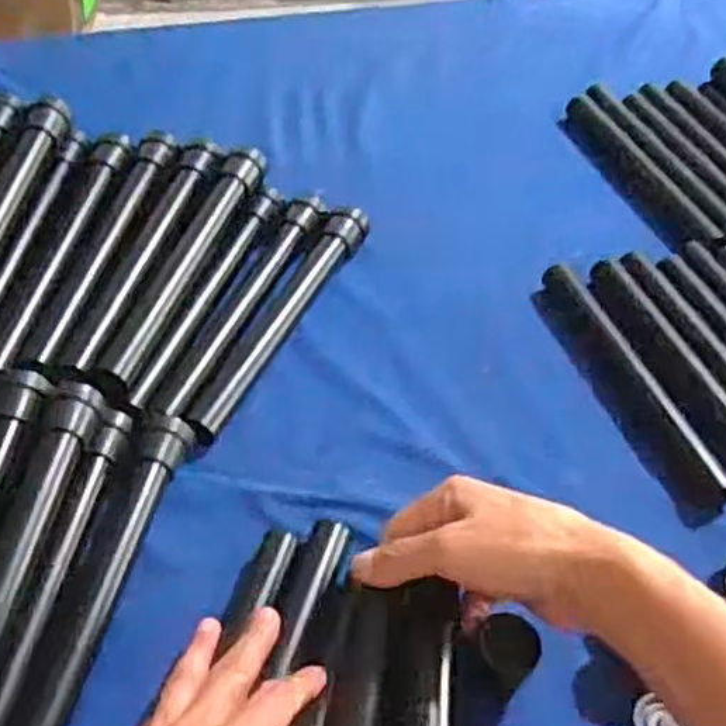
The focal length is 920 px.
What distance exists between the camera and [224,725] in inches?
16.11

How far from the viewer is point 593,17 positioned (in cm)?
104.0

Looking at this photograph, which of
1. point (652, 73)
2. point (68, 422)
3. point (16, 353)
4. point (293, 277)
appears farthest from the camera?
point (652, 73)

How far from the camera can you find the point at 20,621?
482 millimetres

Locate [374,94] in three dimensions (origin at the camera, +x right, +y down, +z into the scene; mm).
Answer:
(11, -262, 916)

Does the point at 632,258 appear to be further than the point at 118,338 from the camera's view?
Yes

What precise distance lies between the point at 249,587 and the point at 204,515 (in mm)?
57

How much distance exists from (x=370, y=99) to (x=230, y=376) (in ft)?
1.292

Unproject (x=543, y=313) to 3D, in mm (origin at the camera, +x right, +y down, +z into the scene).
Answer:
(136, -37, 715)

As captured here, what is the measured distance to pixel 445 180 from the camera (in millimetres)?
831

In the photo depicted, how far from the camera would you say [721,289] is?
2.374 feet

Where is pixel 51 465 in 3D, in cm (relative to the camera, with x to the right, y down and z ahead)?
(-18.1, 5.9, 52.3)

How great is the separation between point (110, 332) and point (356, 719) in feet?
1.004

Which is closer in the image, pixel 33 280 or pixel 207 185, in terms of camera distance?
pixel 33 280

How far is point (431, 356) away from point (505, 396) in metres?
0.062

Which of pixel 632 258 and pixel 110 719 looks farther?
pixel 632 258

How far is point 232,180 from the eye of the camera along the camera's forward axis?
0.715m

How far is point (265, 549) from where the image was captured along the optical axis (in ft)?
1.798

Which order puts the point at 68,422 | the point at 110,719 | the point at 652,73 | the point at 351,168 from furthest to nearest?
the point at 652,73
the point at 351,168
the point at 68,422
the point at 110,719

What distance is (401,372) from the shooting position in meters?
0.678

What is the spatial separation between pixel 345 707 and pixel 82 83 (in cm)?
65.4

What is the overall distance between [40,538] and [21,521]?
0.014 metres

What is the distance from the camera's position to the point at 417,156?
854mm
